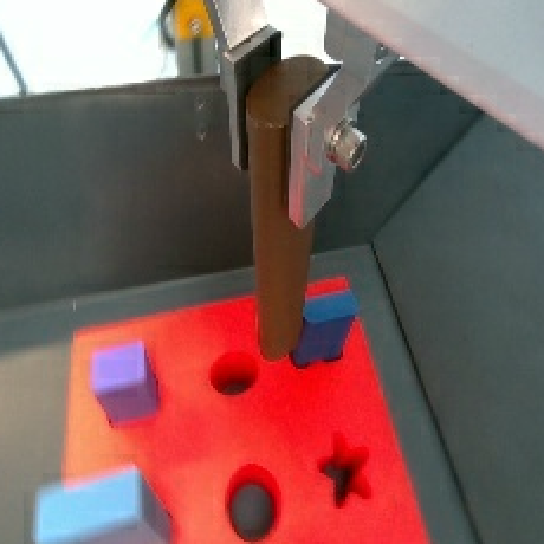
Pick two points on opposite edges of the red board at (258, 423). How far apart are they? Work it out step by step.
Actual size ≈ 23.4 cm
Edge pixels: (67, 423), (391, 423)
Apparent size = 391 − 67 = 324 px
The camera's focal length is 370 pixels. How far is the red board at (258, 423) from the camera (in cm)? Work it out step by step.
Distance from the camera = focal length × actual size / apparent size = 370 × 23.4 / 324 = 26.7 cm
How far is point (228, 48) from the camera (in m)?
0.129
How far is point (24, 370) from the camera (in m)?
0.323
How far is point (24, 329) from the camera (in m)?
0.340
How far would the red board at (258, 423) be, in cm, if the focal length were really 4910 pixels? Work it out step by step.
Distance from the camera = focal length × actual size / apparent size = 4910 × 23.4 / 324 = 354.6 cm
